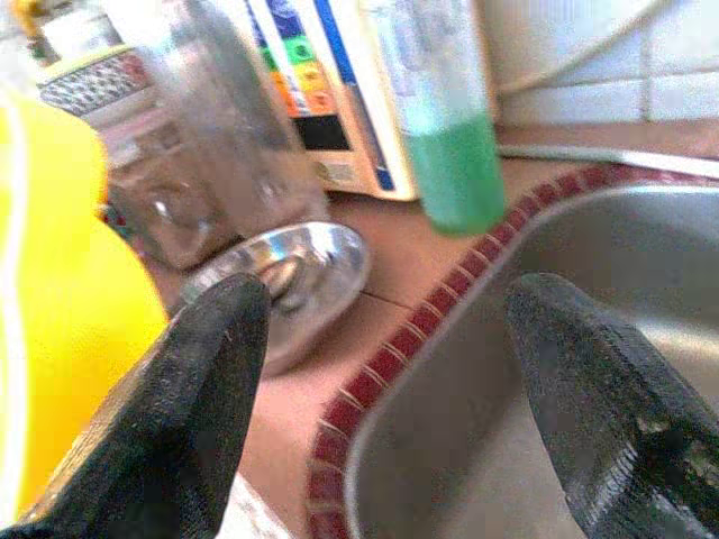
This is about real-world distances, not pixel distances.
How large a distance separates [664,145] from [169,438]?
0.395 meters

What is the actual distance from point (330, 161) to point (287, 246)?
0.286 ft

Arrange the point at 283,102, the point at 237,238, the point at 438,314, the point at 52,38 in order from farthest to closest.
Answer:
the point at 52,38, the point at 237,238, the point at 283,102, the point at 438,314

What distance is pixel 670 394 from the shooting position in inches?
2.39

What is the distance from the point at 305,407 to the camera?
0.252 m

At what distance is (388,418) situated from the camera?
10.08 inches

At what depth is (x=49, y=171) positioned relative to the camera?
98 millimetres

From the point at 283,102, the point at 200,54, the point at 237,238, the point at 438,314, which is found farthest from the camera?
the point at 237,238

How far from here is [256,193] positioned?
0.429 metres

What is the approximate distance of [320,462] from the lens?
0.222 m

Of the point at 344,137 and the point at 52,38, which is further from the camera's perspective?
the point at 52,38

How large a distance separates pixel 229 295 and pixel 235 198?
36.7 cm

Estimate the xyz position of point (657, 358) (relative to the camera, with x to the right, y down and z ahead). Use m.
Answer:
(0.045, 0.014, 0.067)

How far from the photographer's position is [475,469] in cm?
31.9

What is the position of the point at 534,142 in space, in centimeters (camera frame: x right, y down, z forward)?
(16.0, -11.0, 41.1)

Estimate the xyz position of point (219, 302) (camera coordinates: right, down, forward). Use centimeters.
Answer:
(-2.6, 0.8, 8.4)

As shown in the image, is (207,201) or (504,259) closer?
(504,259)

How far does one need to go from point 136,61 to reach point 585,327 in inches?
16.53

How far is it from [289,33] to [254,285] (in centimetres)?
29.9

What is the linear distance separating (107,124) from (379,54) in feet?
0.818

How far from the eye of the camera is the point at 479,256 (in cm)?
31.4

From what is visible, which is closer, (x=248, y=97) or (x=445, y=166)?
(x=445, y=166)

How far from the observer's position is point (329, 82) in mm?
338
